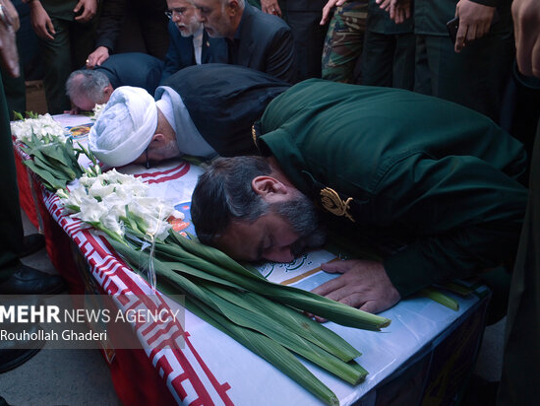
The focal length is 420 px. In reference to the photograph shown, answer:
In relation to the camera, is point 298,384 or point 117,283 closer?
point 298,384

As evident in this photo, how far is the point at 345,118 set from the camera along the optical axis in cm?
124

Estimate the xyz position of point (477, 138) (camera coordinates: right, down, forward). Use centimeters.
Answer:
(62, -19, 126)

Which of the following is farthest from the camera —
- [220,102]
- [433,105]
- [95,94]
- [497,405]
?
[95,94]

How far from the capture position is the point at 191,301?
114 centimetres

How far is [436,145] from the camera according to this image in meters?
1.15

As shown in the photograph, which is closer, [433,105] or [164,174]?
[433,105]

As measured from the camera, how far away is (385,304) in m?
1.10

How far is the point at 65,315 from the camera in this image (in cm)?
188

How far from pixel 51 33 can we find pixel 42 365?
272cm

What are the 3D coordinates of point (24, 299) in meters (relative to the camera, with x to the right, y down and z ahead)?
(-1.00, 0.39, 1.71)

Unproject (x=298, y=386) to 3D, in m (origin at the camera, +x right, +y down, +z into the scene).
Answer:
(0.06, 0.38, 0.88)

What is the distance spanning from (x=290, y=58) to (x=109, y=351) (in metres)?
2.00

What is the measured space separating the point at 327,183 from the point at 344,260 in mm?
263

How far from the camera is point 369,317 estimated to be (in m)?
0.95

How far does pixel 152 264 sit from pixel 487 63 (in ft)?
4.90

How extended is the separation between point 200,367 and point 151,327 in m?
0.17

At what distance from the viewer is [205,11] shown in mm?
2576

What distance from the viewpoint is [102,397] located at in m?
1.46

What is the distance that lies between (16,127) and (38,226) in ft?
1.90

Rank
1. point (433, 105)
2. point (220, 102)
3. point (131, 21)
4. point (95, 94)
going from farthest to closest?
point (131, 21)
point (95, 94)
point (220, 102)
point (433, 105)

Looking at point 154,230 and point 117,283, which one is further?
point 154,230

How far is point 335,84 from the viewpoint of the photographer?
1569mm
